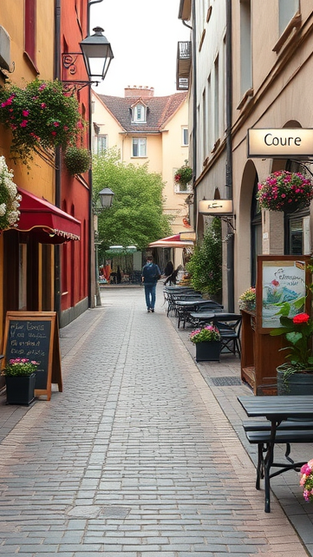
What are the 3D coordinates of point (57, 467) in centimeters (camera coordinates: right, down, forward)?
(-88, 168, 670)

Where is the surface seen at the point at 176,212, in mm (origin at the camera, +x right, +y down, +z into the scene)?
(1473, -4839, 54996)

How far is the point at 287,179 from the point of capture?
830cm

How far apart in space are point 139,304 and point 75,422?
2181 centimetres

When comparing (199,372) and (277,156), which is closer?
(277,156)

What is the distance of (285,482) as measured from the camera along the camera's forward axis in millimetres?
6193

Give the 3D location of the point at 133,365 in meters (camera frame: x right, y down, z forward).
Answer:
(-0.39, 1.51, 12.98)

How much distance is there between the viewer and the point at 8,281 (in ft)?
38.3

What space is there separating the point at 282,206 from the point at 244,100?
583 cm

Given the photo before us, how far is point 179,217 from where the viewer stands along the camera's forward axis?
55.1 m

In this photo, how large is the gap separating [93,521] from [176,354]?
917cm

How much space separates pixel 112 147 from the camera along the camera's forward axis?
5285 cm

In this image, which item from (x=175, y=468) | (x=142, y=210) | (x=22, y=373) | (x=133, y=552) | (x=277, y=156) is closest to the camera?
(x=133, y=552)

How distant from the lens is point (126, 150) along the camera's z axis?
55716mm

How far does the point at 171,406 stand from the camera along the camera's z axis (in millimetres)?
9396

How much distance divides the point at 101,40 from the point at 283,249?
521cm

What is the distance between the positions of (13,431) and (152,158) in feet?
160

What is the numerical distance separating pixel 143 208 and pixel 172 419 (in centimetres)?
3968

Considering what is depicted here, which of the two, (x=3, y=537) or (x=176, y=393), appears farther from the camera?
(x=176, y=393)

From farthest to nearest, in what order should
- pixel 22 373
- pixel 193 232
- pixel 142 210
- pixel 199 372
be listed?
pixel 142 210
pixel 193 232
pixel 199 372
pixel 22 373

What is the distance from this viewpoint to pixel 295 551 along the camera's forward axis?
4.76 meters

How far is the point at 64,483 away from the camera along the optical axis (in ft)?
20.3
